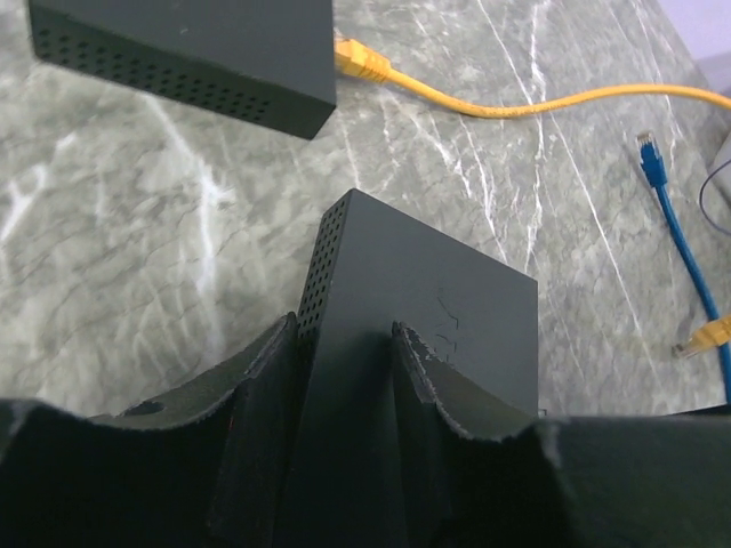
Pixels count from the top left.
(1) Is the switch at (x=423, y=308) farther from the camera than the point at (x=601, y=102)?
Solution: No
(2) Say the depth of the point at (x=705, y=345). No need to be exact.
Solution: I'd say 282 mm.
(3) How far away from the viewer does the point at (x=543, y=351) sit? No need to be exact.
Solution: 228 mm, roughly.
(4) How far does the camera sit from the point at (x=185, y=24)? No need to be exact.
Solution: It's 149 mm away.
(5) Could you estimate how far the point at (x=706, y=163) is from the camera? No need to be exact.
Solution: Roughly 441 mm.
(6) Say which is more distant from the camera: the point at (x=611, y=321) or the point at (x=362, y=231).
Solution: The farther one is the point at (x=611, y=321).
